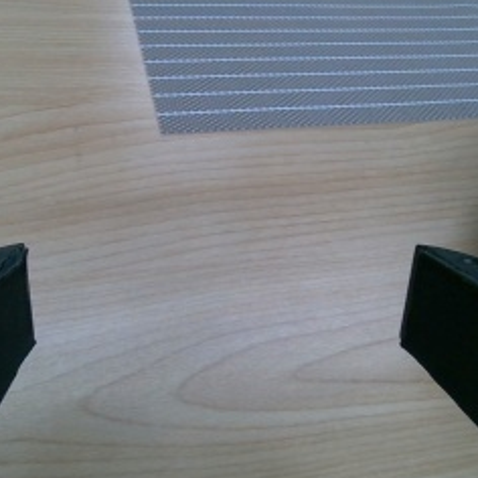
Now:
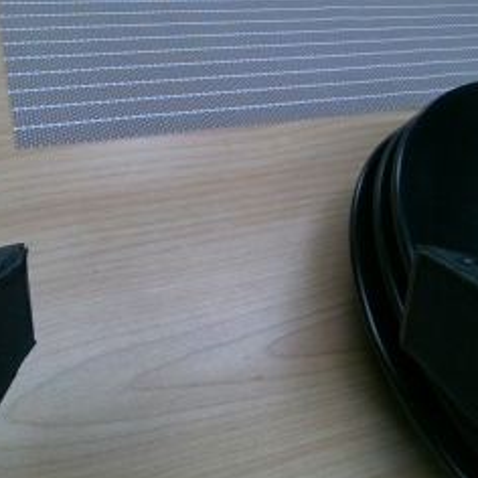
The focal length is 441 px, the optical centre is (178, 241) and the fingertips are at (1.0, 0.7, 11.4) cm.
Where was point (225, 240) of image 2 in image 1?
[374, 237]
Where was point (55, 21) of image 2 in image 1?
[186, 11]
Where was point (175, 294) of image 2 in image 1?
[329, 288]
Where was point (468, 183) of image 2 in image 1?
out of view
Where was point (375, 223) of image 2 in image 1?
out of view
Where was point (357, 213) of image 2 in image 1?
out of view
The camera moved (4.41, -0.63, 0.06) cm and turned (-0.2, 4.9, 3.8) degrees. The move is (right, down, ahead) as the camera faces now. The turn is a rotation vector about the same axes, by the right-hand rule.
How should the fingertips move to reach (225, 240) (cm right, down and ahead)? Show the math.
In image 1: (374, 237)
Lens distortion: small
Corrected for the turn = (374, 237) rotated by (0.2, -4.9, -3.8) degrees = (330, 224)
Parallax in x = 330 - 225 = 105 px
Pixels from centre = 330 - 178 = 152 px
Depth = (focal length * move right - pixels from centre * move ahead) / parallax = (441 * 4.41 - 152 * 0.06) / 105 = (1944.81 - 9.12) / 105 = 1935.69 / 105 = 18.4 cm
Right of the camera = (x - centre x) * depth / focal length = (225 - 178) * 18.4 / 441 = 2.0 cm
Down from the camera = (y - centre y) * depth / focal length = (240 - 241) * 18.4 / 441 = 0.0 cm
Offset = (right, down, depth) - fingertips = (2.0, 0.0, 18.4) - (1.0, 0.7, 11.4) = (1.0, -0.7, 7.0) cm
Would closing now pinch that exact spot? no
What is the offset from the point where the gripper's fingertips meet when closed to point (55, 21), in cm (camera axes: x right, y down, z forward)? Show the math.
In image 1: (186, 11)
Lens distortion: small
Corrected for the turn = (186, 11) rotated by (0.2, -4.9, -3.8) degrees = (133, 9)
Parallax in x = 133 - 55 = 78 px
Pixels from centre = 133 - 178 = -45 px
Depth = (focal length * move right - pixels from centre * move ahead) / parallax = (441 * 4.41 - (-45) * 0.06) / 78 = (1944.81 - (-2.7)) / 78 = 1947.51 / 78 = 25.0 cm
Right of the camera = (x - centre x) * depth / focal length = (55 - 178) * 25.0 / 441 = -7.0 cm
Down from the camera = (y - centre y) * depth / focal length = (21 - 241) * 25.0 / 441 = -12.5 cm
Offset = (right, down, depth) - fingertips = (-7.0, -12.5, 25.0) - (1.0, 0.7, 11.4) = (-8.0, -13.2, 13.6) cm
Would closing now pinch that exact spot? no
